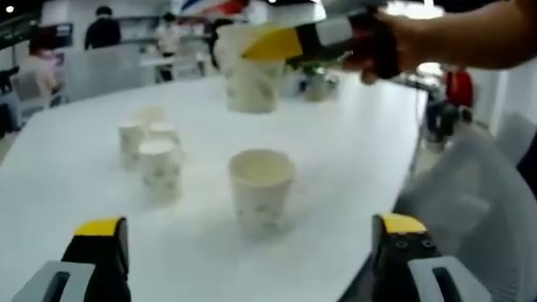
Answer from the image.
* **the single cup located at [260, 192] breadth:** 5.8 cm
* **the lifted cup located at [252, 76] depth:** 19.1 cm
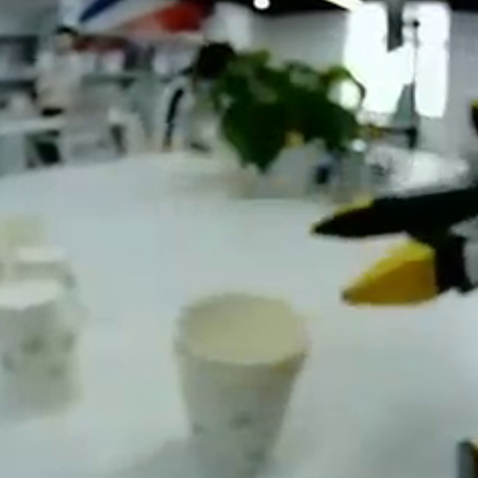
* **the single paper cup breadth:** 6.1 cm
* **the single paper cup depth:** 19.4 cm
